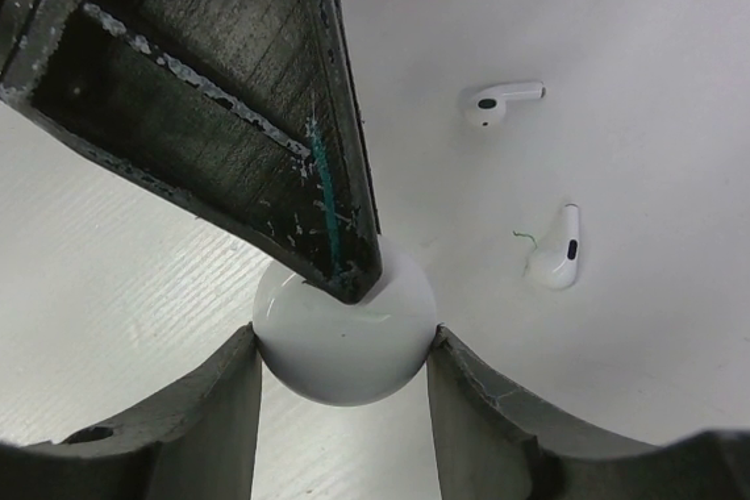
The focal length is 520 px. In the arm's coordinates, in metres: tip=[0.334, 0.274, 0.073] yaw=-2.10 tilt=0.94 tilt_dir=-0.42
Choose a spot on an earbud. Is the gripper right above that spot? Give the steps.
Earbud: at (483, 105)
Where the gripper would land: (347, 336)
Offset right in the image ≈ 0.045 m
Offset up in the image ≈ 0.083 m
Image right, in the arm's axes = (cos(yaw), sin(yaw)) = (cos(-2.10), sin(-2.10)) = (-0.505, -0.863)
Image up, in the arm's axes = (-sin(yaw), cos(yaw)) = (0.863, -0.505)
Move = offset right × image right + offset up × image up = 0.045 × (-0.505, -0.863) + 0.083 × (0.863, -0.505) = (0.049, -0.081) m
Target = tip + move = (0.334, 0.274) + (0.049, -0.081) = (0.383, 0.193) m
Distance to move = √(0.049² + (-0.081)²) = 0.095 m
Lined up (within 0.02 m)? 0.095 ≥ 0.02, so no
